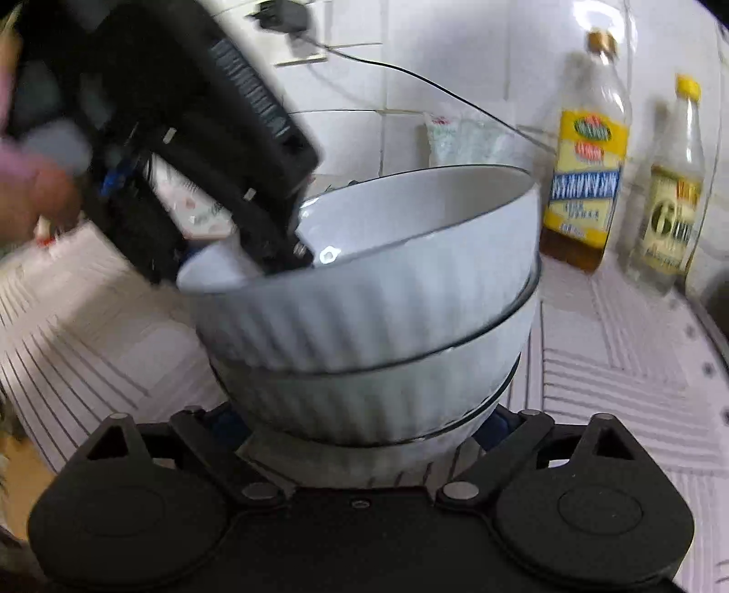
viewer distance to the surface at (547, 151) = 31.8 centimetres
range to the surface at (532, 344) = 19.8 centimetres
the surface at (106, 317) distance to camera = 22.1 centimetres
